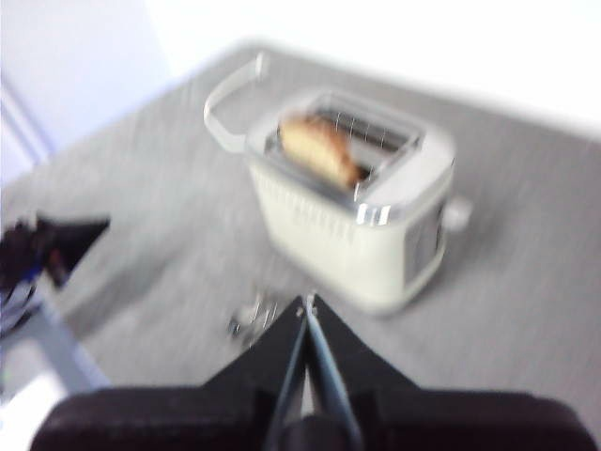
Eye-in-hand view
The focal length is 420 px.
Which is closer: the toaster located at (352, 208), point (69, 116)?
Looks like the toaster located at (352, 208).
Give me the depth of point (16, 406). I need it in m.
It's roughly 0.528 m from the lens.
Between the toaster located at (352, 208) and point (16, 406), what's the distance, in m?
That's roughly 0.488 m.
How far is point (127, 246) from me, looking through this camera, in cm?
It's about 70.3 cm away.
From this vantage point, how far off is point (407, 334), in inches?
Around 20.6 in.
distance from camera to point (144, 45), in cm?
Its depth is about 146.7 cm.
